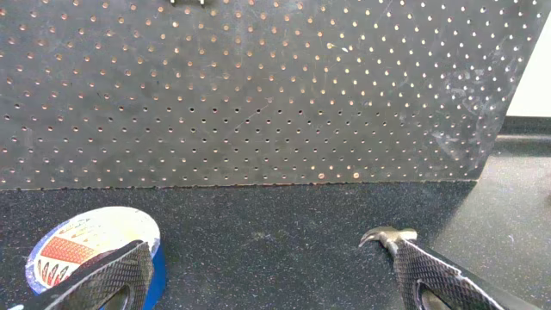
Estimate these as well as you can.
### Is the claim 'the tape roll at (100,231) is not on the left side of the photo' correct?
no

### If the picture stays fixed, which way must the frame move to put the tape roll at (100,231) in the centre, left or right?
left

